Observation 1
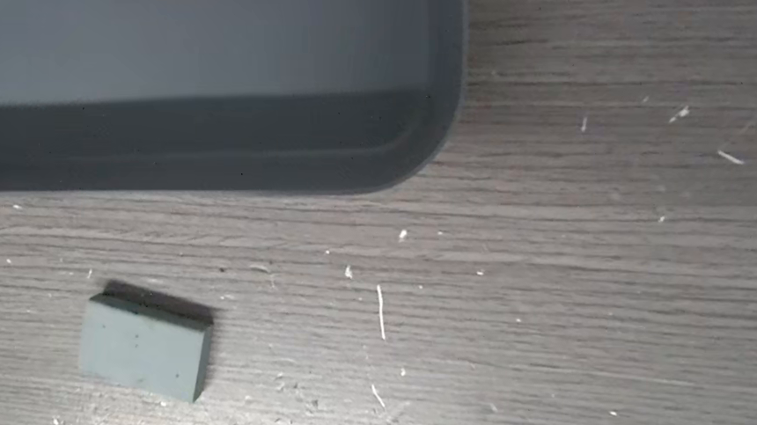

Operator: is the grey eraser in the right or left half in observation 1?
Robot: Left.
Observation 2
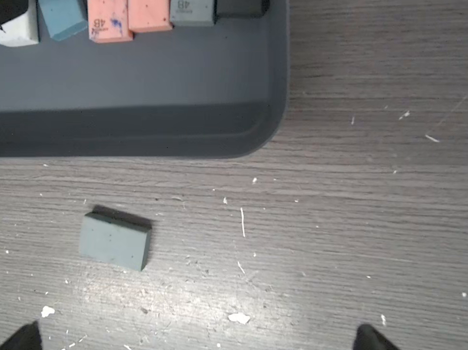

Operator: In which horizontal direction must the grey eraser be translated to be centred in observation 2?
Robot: Right.
